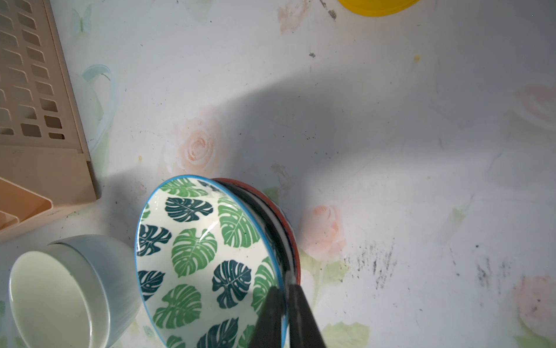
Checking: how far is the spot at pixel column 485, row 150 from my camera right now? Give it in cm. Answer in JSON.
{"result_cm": 14}
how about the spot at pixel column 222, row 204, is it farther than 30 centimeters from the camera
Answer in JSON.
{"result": false}
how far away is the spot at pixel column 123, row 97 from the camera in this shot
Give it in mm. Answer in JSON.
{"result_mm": 258}
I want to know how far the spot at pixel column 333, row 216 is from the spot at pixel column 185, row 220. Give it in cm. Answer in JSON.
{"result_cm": 13}
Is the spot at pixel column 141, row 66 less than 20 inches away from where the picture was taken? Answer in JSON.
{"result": true}
